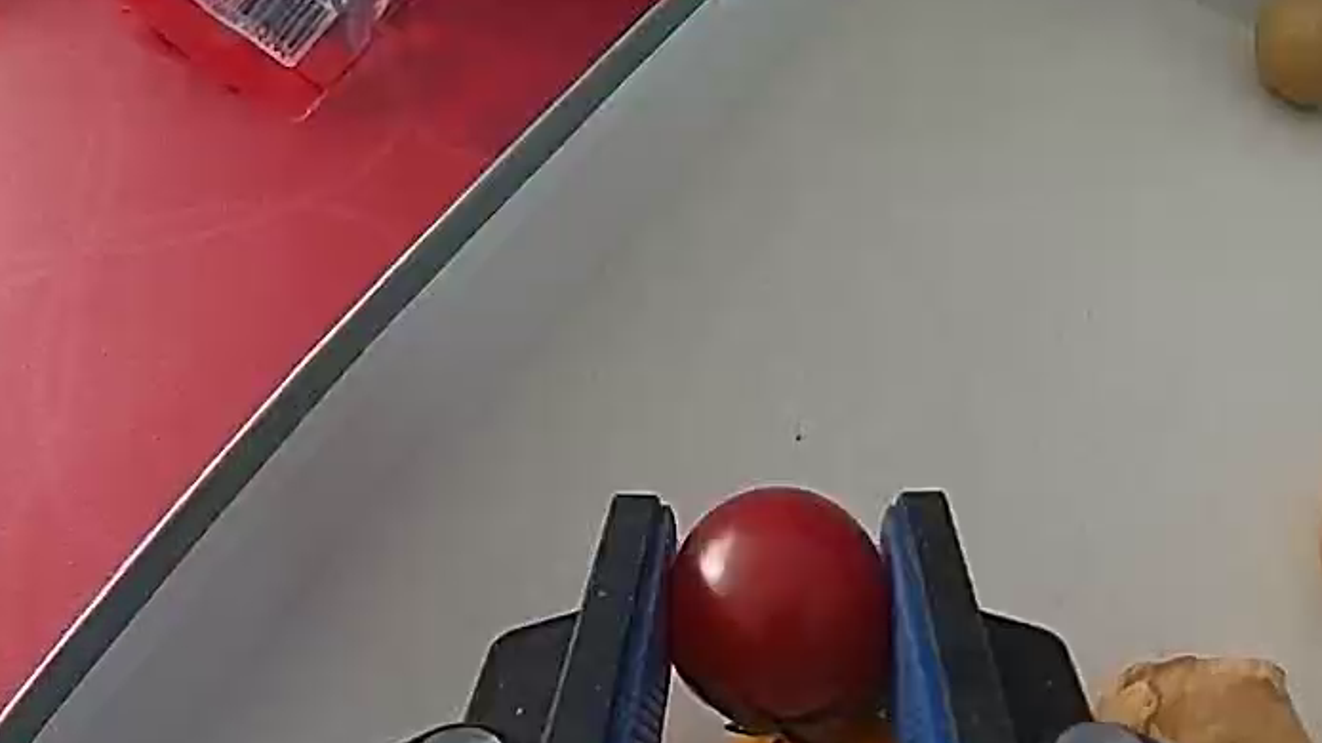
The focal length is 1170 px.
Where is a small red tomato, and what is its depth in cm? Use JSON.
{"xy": [774, 610], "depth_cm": 10.4}
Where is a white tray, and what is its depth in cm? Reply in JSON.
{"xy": [943, 189], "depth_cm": 20.8}
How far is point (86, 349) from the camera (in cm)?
18.1
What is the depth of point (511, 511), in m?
0.162
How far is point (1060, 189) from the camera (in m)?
0.210
